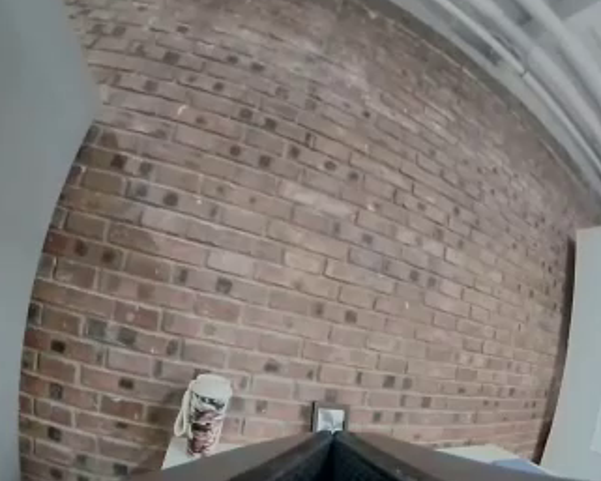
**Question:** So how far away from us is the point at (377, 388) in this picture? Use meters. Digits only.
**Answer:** 0.745

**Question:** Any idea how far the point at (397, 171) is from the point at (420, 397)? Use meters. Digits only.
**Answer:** 0.760

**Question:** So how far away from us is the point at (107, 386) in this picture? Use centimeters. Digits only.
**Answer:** 54.9

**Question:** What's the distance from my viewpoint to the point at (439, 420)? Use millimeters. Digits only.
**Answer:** 791

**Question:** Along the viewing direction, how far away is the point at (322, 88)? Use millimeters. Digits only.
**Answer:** 875

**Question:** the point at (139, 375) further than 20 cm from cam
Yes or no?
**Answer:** yes

